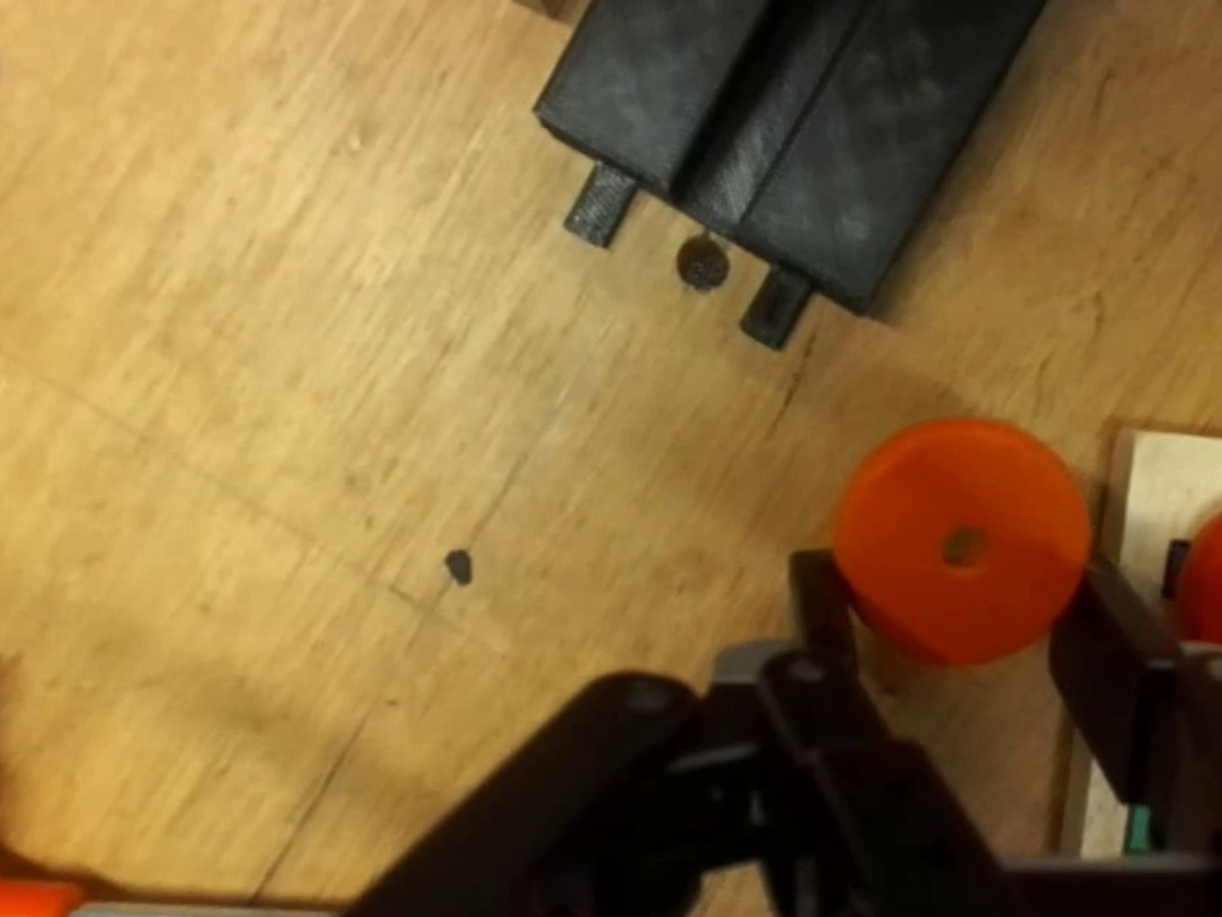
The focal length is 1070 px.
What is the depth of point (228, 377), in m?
0.190
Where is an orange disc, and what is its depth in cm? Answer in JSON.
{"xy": [961, 518], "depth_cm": 15.9}
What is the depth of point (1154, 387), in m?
0.188
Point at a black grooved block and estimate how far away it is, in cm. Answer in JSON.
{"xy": [773, 82], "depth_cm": 17.5}
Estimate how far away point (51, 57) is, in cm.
18.5
